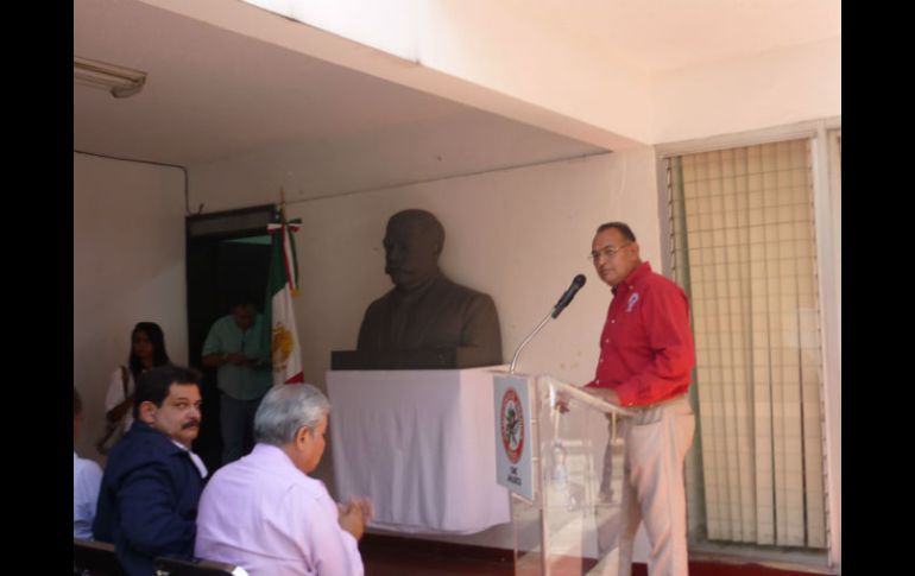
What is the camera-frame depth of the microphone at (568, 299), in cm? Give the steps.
Edges: (584, 274), (550, 317)
True size across the line of sight ≈ 19.7 cm
Size in the image = sqrt((584 - 550)^2 + (317 - 274)^2) = 55 px
Focal length ≈ 1000 px
Depth = focal length * true size / size in the image = 1000 * 19.7 / 55 = 358.2 cm
